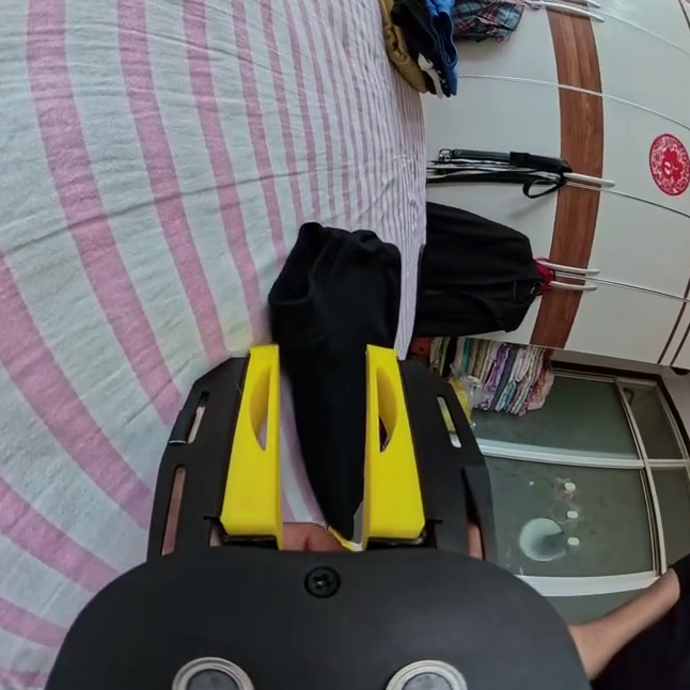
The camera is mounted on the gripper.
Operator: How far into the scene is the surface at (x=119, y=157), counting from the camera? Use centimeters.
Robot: The surface at (x=119, y=157) lies at roughly 7.5 centimeters from the camera.
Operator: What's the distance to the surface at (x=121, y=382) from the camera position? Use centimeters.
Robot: The range from the camera to the surface at (x=121, y=382) is 9.1 centimeters.
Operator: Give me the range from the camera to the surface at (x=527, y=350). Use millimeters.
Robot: Seen from the camera, the surface at (x=527, y=350) lies at a depth of 1932 millimeters.
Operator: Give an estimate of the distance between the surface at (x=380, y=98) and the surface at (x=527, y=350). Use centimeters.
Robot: The straight-line distance between the surface at (x=380, y=98) and the surface at (x=527, y=350) is 201.5 centimeters.
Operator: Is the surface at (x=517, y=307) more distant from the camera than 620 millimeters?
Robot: yes
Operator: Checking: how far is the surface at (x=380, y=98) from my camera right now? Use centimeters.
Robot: Relative to the camera, the surface at (x=380, y=98) sits at a depth of 38.8 centimeters.
